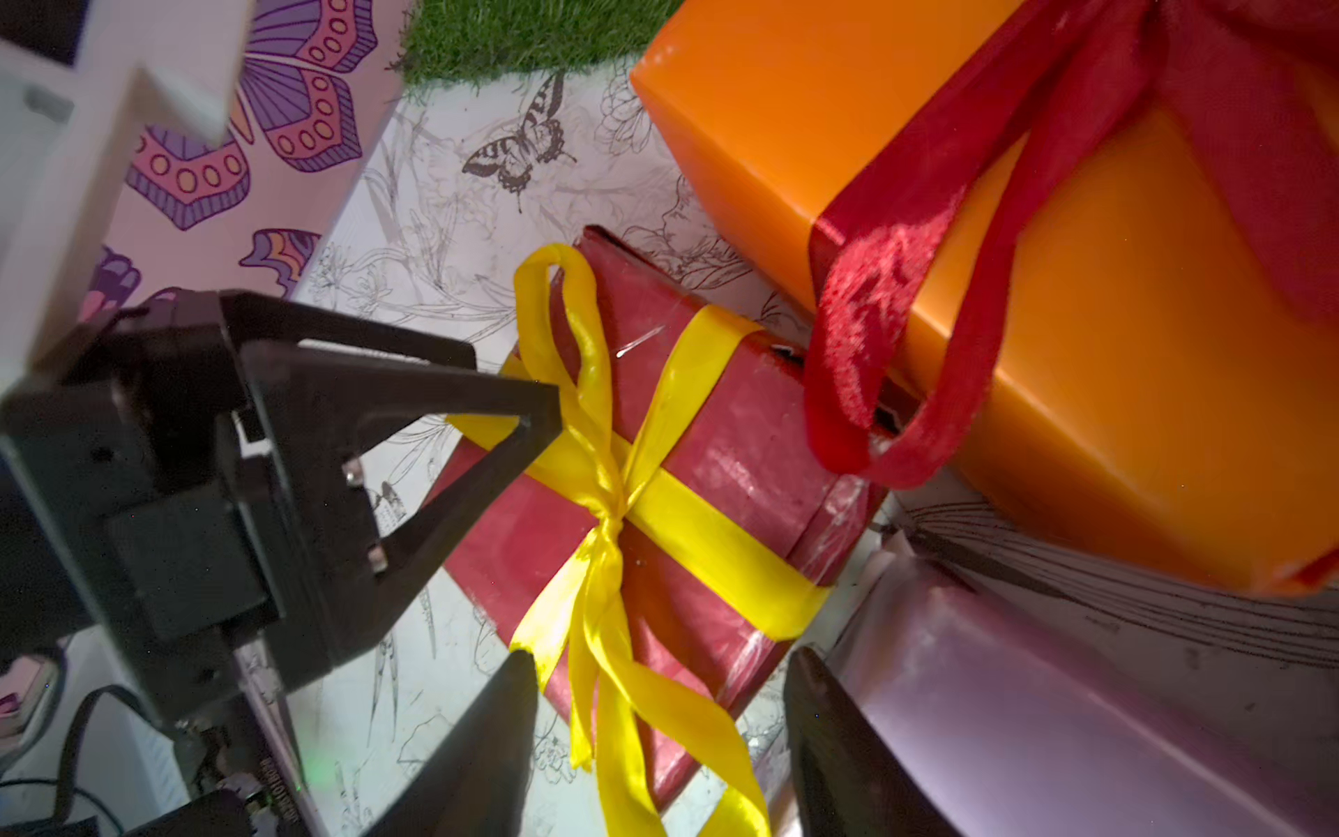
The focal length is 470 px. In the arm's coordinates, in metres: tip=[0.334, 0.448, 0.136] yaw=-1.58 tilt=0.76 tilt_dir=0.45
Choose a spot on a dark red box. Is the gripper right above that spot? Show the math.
Dark red box: pixel (741, 457)
Where the gripper would land: (725, 625)
Gap right in the image ≈ 0.007 m
Gap up in the image ≈ 0.047 m
Image right, in the arm's axes = (cos(yaw), sin(yaw)) = (cos(-1.58), sin(-1.58)) = (-0.009, -1.000)
Image up, in the arm's axes = (-sin(yaw), cos(yaw)) = (1.000, -0.009)
Move = gap right · image right + gap up · image up = 0.007 · (-0.009, -1.000) + 0.047 · (1.000, -0.009) = (0.047, -0.007) m
New position = tip + move = (0.334, 0.448) + (0.047, -0.007) = (0.381, 0.441) m
Length of the move = √(0.047² + (-0.007)²) = 0.048 m
Lined up (within 0.02 m)? 0.048 ≥ 0.02, so no
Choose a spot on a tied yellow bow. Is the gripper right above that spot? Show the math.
Tied yellow bow: pixel (602, 472)
Where the gripper would land: (725, 625)
Gap right in the image ≈ -0.036 m
Gap up in the image ≈ 0.043 m
Image right, in the arm's axes = (cos(yaw), sin(yaw)) = (cos(-1.58), sin(-1.58)) = (-0.009, -1.000)
Image up, in the arm's axes = (-sin(yaw), cos(yaw)) = (1.000, -0.009)
Move = gap right · image right + gap up · image up = -0.036 · (-0.009, -1.000) + 0.043 · (1.000, -0.009) = (0.043, 0.036) m
New position = tip + move = (0.334, 0.448) + (0.043, 0.036) = (0.377, 0.484) m
Length of the move = √(0.043² + 0.036²) = 0.056 m
Lined up (within 0.02 m)? 0.056 ≥ 0.02, so no
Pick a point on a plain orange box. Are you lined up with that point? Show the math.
Plain orange box: pixel (1155, 440)
Where the gripper would land: (725, 625)
Gap right in the image ≈ 0.088 m
Gap up in the image ≈ 0.043 m
Image right, in the arm's axes = (cos(yaw), sin(yaw)) = (cos(-1.58), sin(-1.58)) = (-0.009, -1.000)
Image up, in the arm's axes = (-sin(yaw), cos(yaw)) = (1.000, -0.009)
Move = gap right · image right + gap up · image up = 0.088 · (-0.009, -1.000) + 0.043 · (1.000, -0.009) = (0.042, -0.088) m
New position = tip + move = (0.334, 0.448) + (0.042, -0.088) = (0.376, 0.360) m
Length of the move = √(0.042² + (-0.088)²) = 0.098 m
Lined up (within 0.02 m)? 0.098 ≥ 0.02, so no
